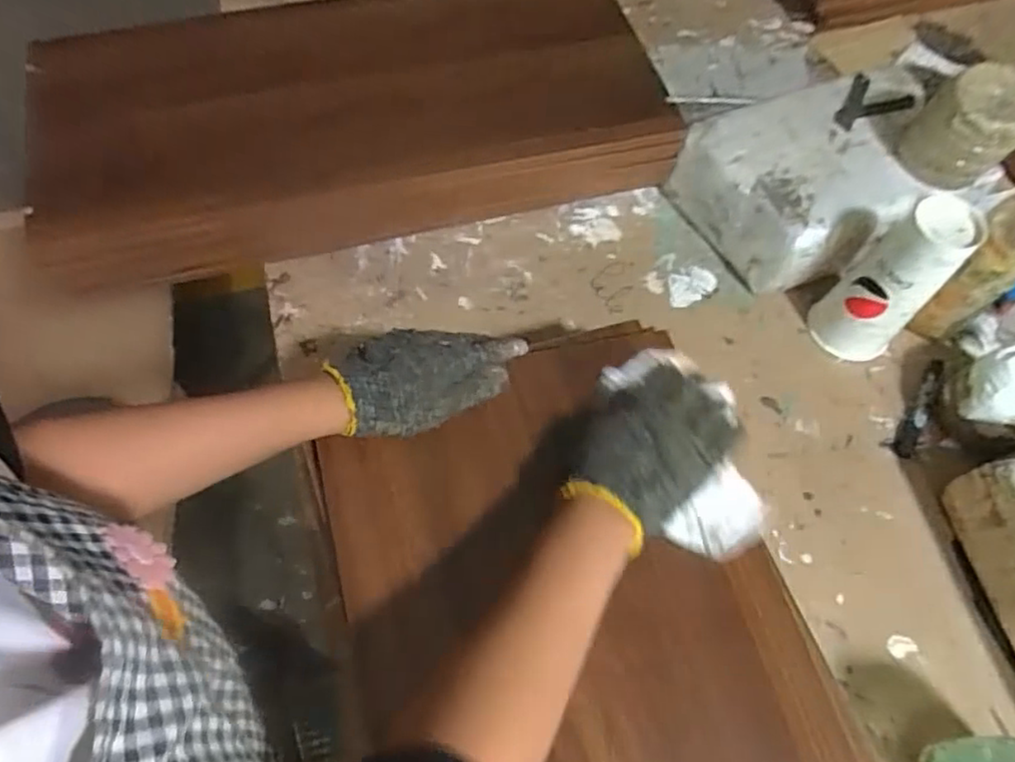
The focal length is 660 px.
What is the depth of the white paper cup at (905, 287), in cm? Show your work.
Edge pixels: (963, 198), (824, 352)
True span ≈ 20.2 cm
Span in pixels = sqrt((963 - 824)^2 + (352 - 198)^2) = 207 px
Depth = focal length * true span / span in pixels = 660 * 20.2 / 207 = 64.4 cm
